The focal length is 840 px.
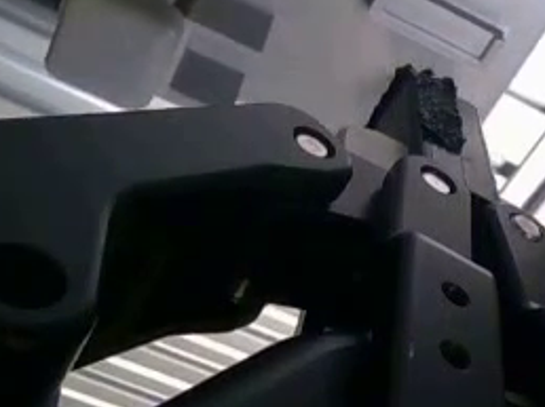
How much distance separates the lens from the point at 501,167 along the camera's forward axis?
40.0 cm

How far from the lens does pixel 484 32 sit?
0.342m

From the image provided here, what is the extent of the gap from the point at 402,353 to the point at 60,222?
3.4 centimetres

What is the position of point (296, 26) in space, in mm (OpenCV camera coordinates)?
(11, -77, 361)

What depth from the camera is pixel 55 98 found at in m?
0.407

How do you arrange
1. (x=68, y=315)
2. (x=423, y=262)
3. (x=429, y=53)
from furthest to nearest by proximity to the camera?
(x=429, y=53)
(x=423, y=262)
(x=68, y=315)

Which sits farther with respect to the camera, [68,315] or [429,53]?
[429,53]

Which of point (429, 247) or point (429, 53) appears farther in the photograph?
point (429, 53)

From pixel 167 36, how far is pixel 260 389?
161mm

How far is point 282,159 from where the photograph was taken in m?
0.103

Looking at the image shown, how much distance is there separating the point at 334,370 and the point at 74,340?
0.026m

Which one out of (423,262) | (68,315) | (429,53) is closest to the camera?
(68,315)

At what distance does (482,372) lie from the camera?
0.266ft

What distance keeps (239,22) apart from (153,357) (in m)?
0.232

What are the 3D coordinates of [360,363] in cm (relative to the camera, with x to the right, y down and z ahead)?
(0.9, 1.7, 8.7)

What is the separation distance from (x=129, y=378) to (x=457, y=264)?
43.7 centimetres

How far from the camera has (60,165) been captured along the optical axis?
3.42 inches

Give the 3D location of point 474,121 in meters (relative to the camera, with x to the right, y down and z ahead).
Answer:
(0.037, -0.015, 0.151)

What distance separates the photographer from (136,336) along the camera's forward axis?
0.100 m

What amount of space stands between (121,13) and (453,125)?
0.356ft

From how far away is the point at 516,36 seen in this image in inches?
13.71

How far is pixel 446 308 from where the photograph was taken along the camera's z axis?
0.288 feet
